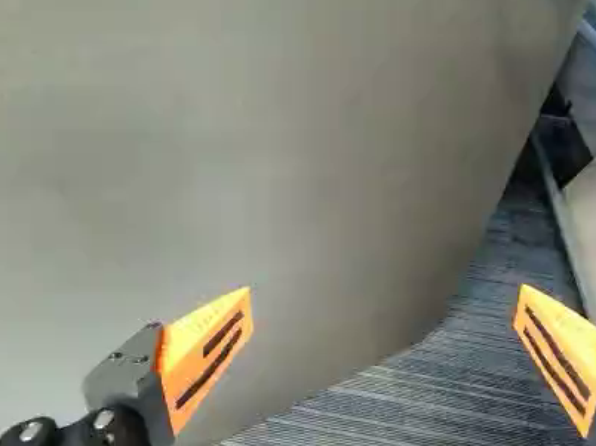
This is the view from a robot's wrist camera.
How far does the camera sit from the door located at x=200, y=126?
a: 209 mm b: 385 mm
b: 385 mm
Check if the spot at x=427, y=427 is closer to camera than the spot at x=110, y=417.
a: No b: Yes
a: No
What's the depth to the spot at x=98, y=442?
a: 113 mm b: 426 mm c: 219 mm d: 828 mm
a: 113 mm
